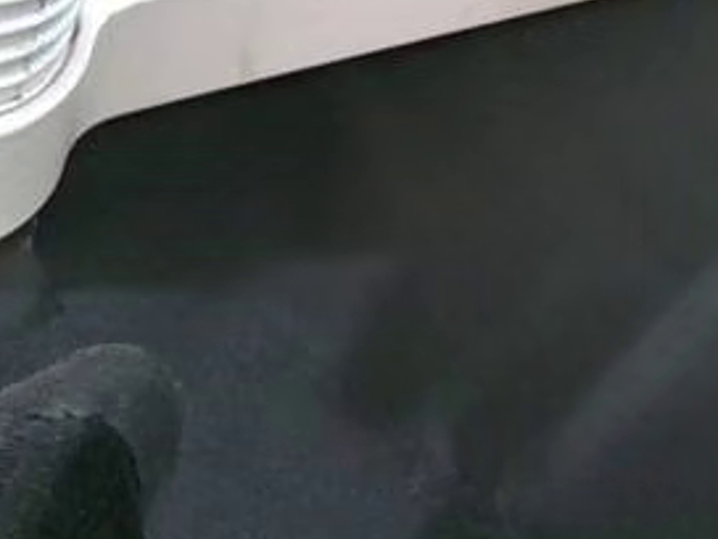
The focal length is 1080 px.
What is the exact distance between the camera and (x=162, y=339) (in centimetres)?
17.4

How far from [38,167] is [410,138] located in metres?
0.073

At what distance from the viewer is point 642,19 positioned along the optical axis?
26.0 cm

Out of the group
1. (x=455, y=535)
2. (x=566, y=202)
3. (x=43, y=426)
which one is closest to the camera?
(x=43, y=426)

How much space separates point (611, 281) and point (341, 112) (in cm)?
6.3

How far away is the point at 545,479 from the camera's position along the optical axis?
18.3 cm

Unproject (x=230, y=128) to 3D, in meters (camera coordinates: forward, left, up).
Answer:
(0.197, 0.023, 0.026)

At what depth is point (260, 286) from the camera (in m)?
0.184

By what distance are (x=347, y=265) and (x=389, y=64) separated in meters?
0.049

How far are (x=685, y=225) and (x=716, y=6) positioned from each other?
0.080 metres

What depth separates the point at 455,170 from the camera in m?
0.211

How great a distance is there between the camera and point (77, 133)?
0.184 meters

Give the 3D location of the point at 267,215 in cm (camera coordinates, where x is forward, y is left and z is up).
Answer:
(19.1, 1.6, 1.0)

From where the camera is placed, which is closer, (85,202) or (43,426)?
(43,426)

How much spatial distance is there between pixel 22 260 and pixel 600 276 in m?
0.109

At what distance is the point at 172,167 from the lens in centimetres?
18.9

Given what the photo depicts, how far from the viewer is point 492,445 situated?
0.603 feet

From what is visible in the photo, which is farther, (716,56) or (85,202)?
(716,56)

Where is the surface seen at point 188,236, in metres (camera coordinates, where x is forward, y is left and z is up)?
(0.184, 0.028, 0.006)

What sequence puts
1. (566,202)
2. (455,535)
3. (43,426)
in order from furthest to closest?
(566,202) > (455,535) > (43,426)

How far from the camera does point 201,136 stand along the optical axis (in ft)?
0.637

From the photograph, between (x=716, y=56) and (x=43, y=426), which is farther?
(x=716, y=56)

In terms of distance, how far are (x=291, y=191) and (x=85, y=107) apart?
38 millimetres
